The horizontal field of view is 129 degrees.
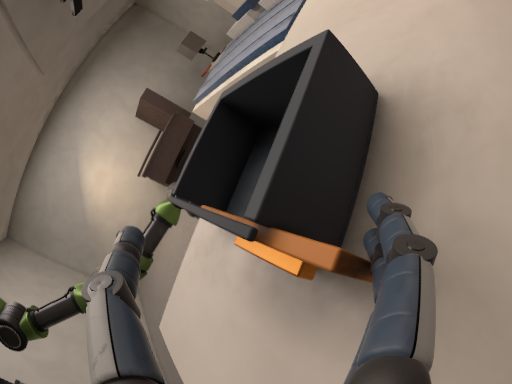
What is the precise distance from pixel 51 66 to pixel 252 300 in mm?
3564

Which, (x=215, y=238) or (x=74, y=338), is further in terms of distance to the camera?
(x=74, y=338)

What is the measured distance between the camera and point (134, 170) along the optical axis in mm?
3406

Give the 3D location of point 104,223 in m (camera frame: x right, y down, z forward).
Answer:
(-2.494, 0.519, 3.159)

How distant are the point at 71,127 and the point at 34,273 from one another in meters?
2.316

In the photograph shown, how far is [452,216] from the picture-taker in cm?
11.6

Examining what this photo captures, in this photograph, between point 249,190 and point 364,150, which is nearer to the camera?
point 364,150

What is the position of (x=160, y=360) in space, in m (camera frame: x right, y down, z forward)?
(-1.081, 1.908, 1.929)

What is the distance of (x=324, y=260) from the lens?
0.098 m

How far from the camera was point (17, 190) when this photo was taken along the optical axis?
2.225m

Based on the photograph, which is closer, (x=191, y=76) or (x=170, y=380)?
(x=170, y=380)

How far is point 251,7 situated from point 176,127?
177.9 centimetres

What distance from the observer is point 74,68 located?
2506 mm

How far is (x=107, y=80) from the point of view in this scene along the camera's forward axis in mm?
2959

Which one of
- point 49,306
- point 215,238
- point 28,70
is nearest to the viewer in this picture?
point 215,238

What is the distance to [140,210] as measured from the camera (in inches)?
137.93

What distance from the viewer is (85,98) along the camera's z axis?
109.90 inches

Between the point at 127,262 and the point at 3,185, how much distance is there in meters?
3.782

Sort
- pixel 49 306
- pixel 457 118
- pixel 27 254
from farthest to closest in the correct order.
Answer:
pixel 27 254, pixel 49 306, pixel 457 118

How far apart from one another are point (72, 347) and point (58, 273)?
1.647 meters

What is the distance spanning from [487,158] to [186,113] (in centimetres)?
313.6

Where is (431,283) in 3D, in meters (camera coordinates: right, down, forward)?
(0.050, 0.026, 0.048)

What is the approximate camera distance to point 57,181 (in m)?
2.662
